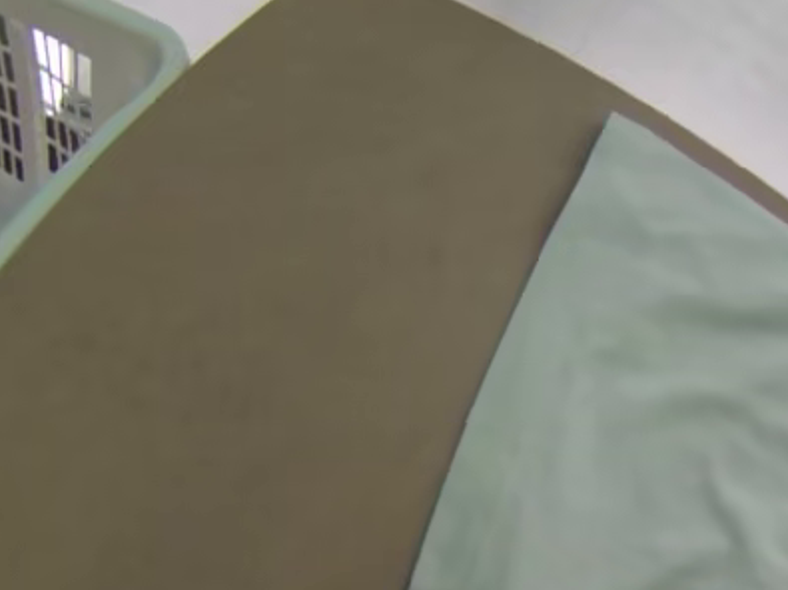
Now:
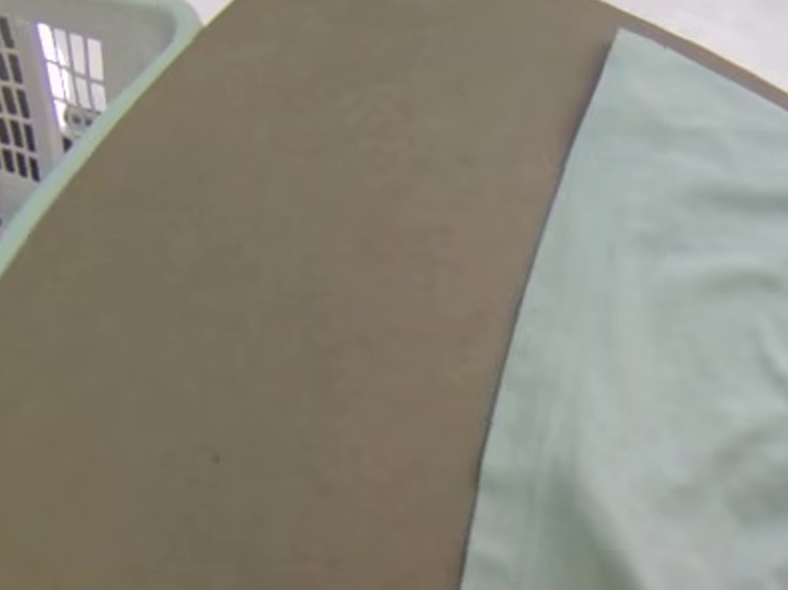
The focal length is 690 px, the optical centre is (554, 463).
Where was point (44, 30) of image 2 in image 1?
[39, 36]
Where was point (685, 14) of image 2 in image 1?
[686, 98]
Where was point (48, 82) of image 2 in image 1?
[39, 88]
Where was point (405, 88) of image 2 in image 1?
[382, 163]
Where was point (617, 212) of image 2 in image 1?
[580, 323]
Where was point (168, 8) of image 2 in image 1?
[158, 38]
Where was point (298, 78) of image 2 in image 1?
[274, 139]
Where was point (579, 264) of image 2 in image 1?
[533, 378]
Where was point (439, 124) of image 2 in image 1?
[411, 208]
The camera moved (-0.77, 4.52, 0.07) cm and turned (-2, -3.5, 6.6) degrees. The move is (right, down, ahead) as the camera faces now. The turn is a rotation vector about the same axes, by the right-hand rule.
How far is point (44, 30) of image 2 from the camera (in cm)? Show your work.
Same point in image 1: (39, 36)
Lens distortion: too large to triangulate
Depth ≈ 32.5 cm
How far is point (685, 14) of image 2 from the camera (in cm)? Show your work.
Same point in image 1: (686, 98)
Lens distortion: too large to triangulate
Depth ≈ 44.5 cm
